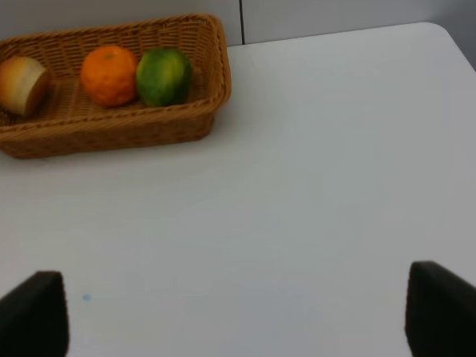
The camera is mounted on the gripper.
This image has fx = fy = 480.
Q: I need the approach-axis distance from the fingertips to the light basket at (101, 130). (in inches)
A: About 15.5 inches
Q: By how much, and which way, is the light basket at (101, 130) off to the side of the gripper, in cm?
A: 13.0 centimetres left
